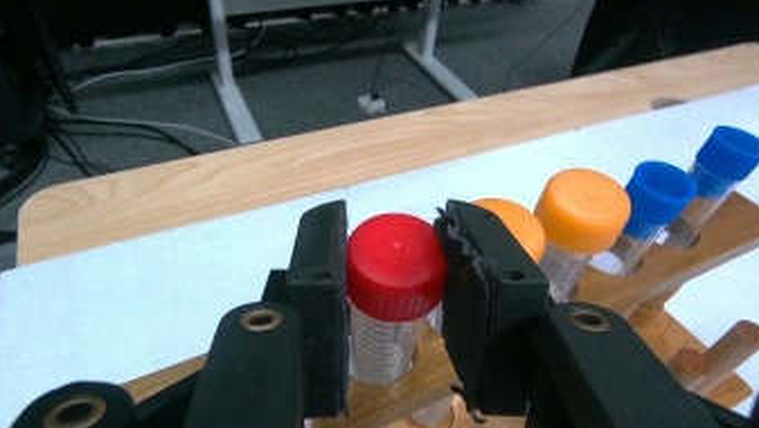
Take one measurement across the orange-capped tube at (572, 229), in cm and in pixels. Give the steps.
Actual span ≈ 1.9 cm
Edge pixels: (538, 200), (598, 251)
Span in pixels = sqrt((598 - 538)^2 + (251 - 200)^2) = 79 px
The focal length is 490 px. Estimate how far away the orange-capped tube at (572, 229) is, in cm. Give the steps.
Depth = focal length * actual span / span in pixels = 490 * 1.9 / 79 = 11.8 cm
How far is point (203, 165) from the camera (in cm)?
36.5
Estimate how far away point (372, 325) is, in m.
0.095
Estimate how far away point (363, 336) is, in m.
0.099
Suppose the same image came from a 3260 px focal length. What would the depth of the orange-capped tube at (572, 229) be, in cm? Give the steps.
Depth = focal length * actual span / span in pixels = 3260 * 1.9 / 79 = 78.4 cm
